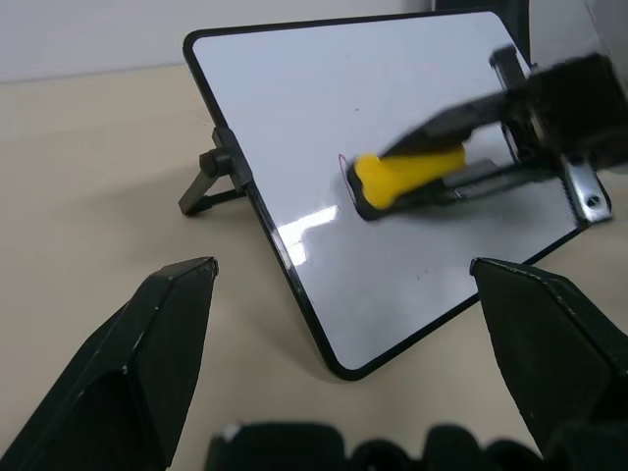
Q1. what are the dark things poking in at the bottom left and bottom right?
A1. gripper fingers

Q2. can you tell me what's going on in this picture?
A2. a robot gripper is holding a black and yellow object against a small tilted whiteboard on a beige surface, with another gripper's dark fingers in the foreground.

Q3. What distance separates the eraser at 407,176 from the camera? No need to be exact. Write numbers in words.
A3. Twenty centimetres

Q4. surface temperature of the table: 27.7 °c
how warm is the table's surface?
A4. 27.7 °c

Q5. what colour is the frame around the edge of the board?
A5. black

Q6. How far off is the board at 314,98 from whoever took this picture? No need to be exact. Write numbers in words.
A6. Twenty-two centimetres

